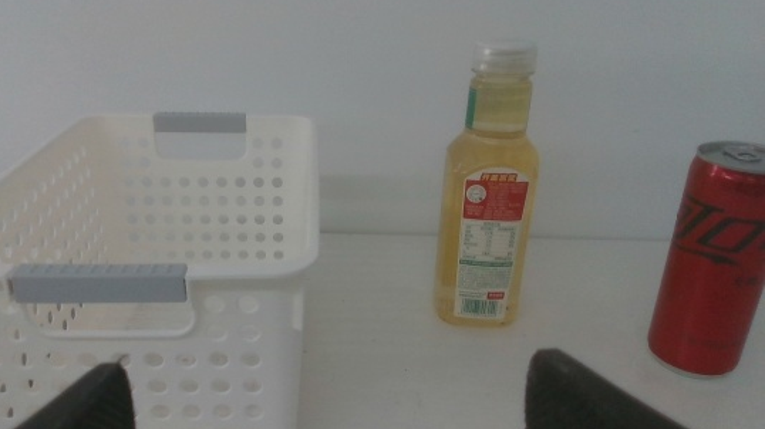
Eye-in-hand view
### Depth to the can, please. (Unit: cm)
approx. 39.4 cm

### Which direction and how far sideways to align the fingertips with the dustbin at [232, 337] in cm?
left by 3.8 cm

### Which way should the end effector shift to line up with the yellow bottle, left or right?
right

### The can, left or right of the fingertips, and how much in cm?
right by 24.3 cm

